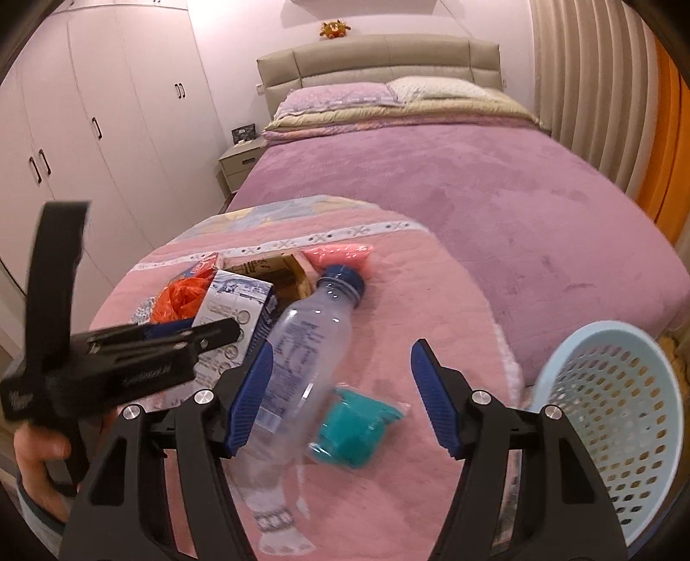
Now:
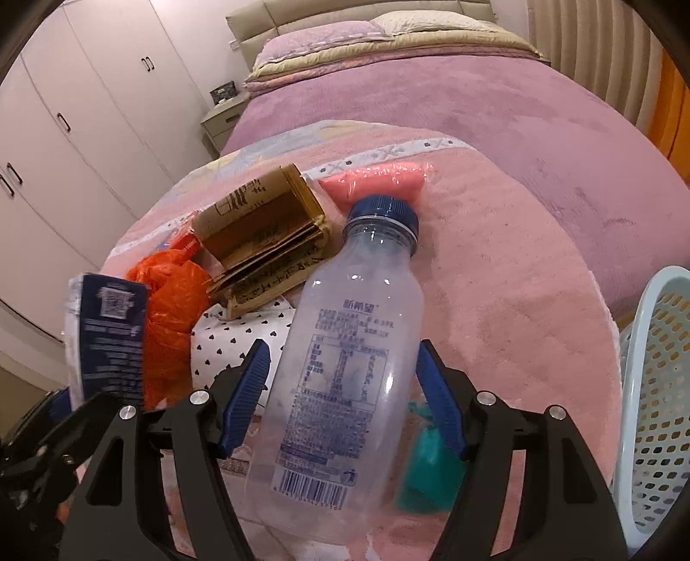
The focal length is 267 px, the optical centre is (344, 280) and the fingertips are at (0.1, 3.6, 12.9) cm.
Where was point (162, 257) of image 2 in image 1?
[193, 282]
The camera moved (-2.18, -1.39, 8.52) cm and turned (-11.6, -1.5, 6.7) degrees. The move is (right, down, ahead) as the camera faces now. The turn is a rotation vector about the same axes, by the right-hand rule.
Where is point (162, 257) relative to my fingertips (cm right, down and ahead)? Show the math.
Match in image 1: (193, 282)
Lens distortion: too large to triangulate
Depth by eye ≈ 14.6 cm
Right of the camera ≈ -12.1 cm
Down from the camera ≈ -1.5 cm
Offset = (right, down, depth) - fingertips = (-12.1, -1.5, 14.6) - (0.1, 3.6, 12.9) = (-12.2, -5.1, 1.7) cm
Is that point where the fingertips would close? no
